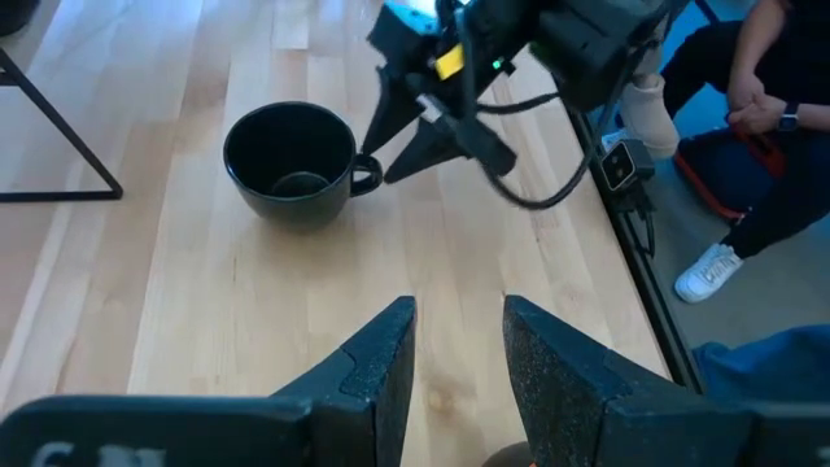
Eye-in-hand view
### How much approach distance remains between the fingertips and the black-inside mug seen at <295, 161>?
32.9 centimeters

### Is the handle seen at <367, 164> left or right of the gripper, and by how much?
Left 5.9 centimeters

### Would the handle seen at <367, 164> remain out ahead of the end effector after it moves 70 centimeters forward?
No

